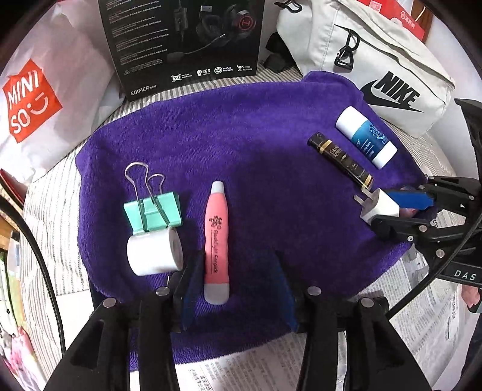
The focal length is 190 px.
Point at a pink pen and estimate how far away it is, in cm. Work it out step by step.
Location: (215, 241)
Endpoints: (205, 243), (228, 243)
Apparent span = 228 - 205 = 23 px
Real span ~ 1.5 cm
Distance = focal length * real span / apparent span = 190 * 1.5 / 23 = 12.4 cm
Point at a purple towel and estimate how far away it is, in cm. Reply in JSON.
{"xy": [241, 135], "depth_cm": 17.4}
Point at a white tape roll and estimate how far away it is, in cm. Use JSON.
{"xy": [154, 253], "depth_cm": 10.1}
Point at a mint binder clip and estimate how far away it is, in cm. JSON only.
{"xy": [154, 213], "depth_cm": 12.5}
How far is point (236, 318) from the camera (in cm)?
10.9
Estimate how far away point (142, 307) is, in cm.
6.2
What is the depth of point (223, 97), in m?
0.165
